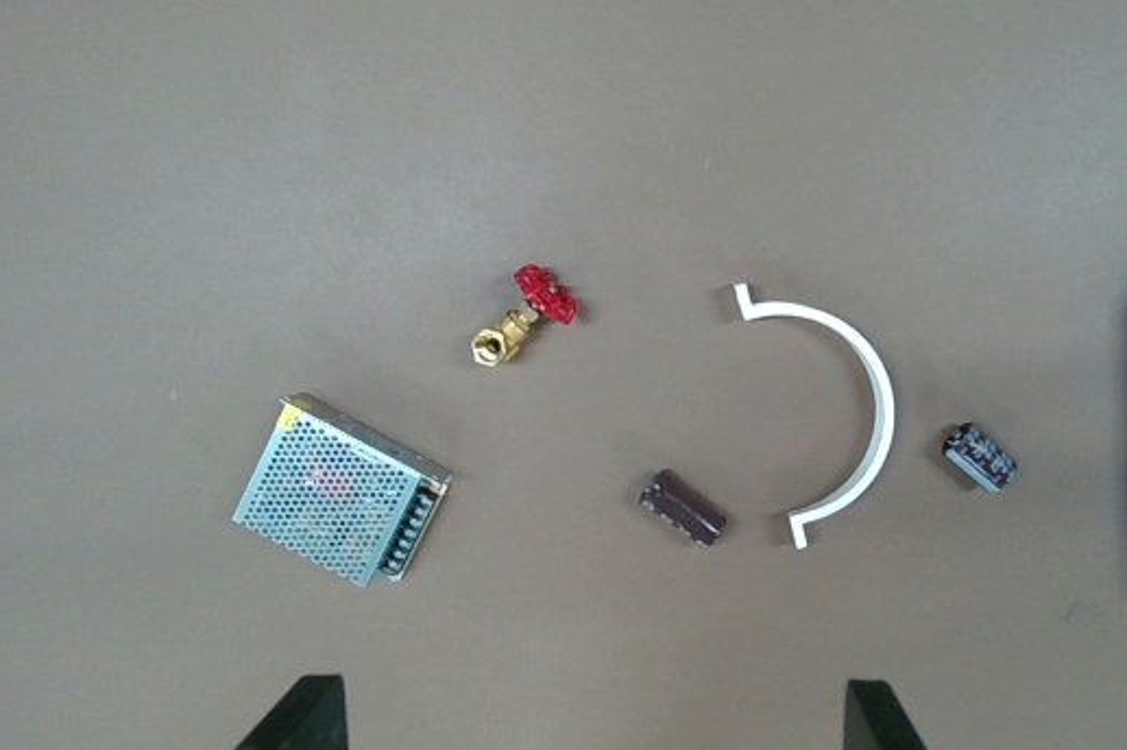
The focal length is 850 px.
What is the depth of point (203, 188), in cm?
61.4
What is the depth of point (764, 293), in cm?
61.7
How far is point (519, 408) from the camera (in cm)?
63.5
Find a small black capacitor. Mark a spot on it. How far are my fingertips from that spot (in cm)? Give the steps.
Where the fingertips would meet: pixel (594, 725), depth ≈ 16.4 cm
Small black capacitor: pixel (979, 456), depth ≈ 60.5 cm
Ahead = object depth - fingertip depth = 60.5 - 16.4 = 44.1 cm
Right of the fingertips ≈ 24.9 cm
Down from the fingertips ≈ -2.6 cm
Total distance = sqrt(ahead^2 + right^2 + down^2) = sqrt(44.1^2 + 24.9^2 + (-2.6)^2) = 50.7 cm
